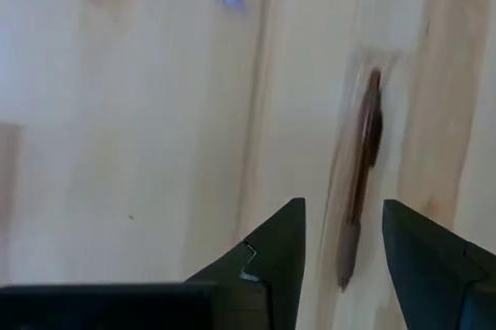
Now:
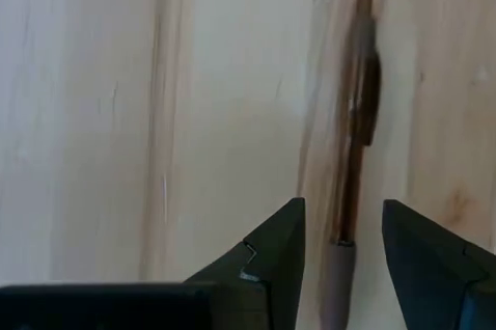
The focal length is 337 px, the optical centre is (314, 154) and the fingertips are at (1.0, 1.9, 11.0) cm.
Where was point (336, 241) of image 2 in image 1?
[349, 222]
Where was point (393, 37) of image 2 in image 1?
[393, 100]
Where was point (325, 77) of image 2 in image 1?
[348, 123]
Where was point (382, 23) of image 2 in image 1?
[386, 91]
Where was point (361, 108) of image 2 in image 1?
[369, 144]
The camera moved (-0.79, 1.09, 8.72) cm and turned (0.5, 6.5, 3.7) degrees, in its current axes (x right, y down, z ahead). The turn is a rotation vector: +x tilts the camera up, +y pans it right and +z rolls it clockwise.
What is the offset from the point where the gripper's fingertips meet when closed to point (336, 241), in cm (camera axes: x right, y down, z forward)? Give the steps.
Match in image 1: (349, 222)
Lens distortion: small
Without the rotation = (349, 222) rotated by (-0.5, -6.5, -3.7) degrees = (315, 223)
Disparity in x = 315 - 336 = -21 px
Pixels from centre = 315 - 314 = 1 px
Depth = (focal length × move right - pixels from centre × move ahead) / disparity = (337 × (-0.79) - 1 × 8.72) / (-21) = (-266.23 - 8.72) / (-21) = -274.95 / (-21) = 13.1 cm
Right of the camera = (x - centre x) × depth / focal length = (336 - 314) × 13.1 / 337 = 0.9 cm
Down from the camera = (y - centre y) × depth / focal length = (241 - 154) × 13.1 / 337 = 3.4 cm
From the fingertips = (right, down, depth) - fingertips = (0.9, 3.4, 13.1) - (1.0, 1.9, 11.0) = (-0.1, 1.5, 2.1) cm
Between the fingers? no
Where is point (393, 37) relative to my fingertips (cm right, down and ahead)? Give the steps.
Match in image 1: (393, 100)
Lens distortion: small
Without the rotation = (393, 100) rotated by (-0.5, -6.5, -3.7) degrees = (350, 100)
Disparity in y = 100 - 37 = 63 px
Pixels from centre = 100 - 154 = -54 px
Depth = (focal length × move down - pixels from centre × move ahead) / disparity = (337 × 1.09 - (-54) × 8.72) / 63 = (367.33 - (-470.88)) / 63 = 838.21 / 63 = 13.3 cm
Right of the camera = (x - centre x) × depth / focal length = (393 - 314) × 13.3 / 337 = 3.1 cm
Down from the camera = (y - centre y) × depth / focal length = (37 - 154) × 13.3 / 337 = -4.6 cm
From the fingertips = (right, down, depth) - fingertips = (3.1, -4.6, 13.3) - (1.0, 1.9, 11.0) = (2.1, -6.5, 2.3) cm
Between the fingers? no
